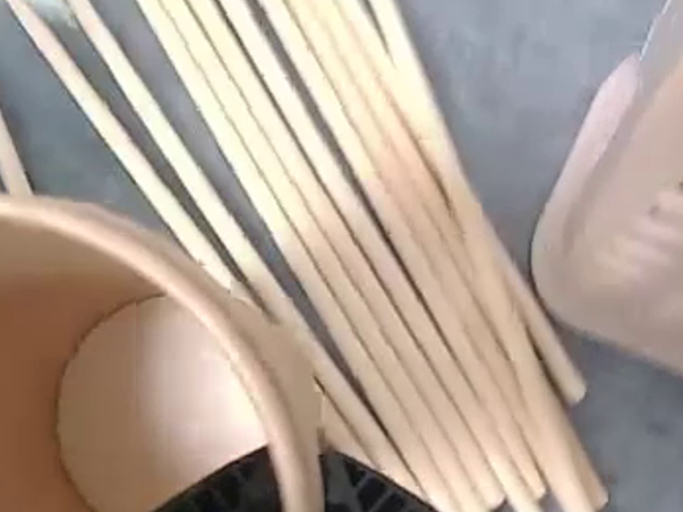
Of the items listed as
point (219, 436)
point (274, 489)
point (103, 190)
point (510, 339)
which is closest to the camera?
point (274, 489)

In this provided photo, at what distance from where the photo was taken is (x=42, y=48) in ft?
0.82

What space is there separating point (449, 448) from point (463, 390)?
0.58 inches

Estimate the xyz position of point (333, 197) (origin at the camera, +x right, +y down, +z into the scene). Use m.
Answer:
(-0.002, -0.015, 0.234)

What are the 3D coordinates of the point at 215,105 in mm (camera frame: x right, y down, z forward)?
(-33, -40, 241)

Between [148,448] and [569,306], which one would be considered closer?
[148,448]

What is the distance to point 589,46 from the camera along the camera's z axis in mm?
236

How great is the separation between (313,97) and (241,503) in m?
0.14

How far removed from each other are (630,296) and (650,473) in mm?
58

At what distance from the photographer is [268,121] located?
239 millimetres

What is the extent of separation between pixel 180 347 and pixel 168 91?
0.267 ft

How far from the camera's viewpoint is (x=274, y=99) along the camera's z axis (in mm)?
243

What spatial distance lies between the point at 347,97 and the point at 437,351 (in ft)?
0.23

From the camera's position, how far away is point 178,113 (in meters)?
0.24

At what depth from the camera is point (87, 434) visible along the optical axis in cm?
19.7

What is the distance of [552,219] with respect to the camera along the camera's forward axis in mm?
224

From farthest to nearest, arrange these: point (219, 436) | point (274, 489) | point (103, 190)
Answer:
point (103, 190) > point (219, 436) > point (274, 489)

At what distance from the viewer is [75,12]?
250 millimetres

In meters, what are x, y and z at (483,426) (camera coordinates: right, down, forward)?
(0.035, 0.043, 0.218)

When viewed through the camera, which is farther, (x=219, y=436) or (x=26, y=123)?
(x=26, y=123)

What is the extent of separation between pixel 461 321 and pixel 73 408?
9.5cm

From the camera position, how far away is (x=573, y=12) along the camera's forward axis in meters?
0.24

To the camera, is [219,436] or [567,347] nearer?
[219,436]
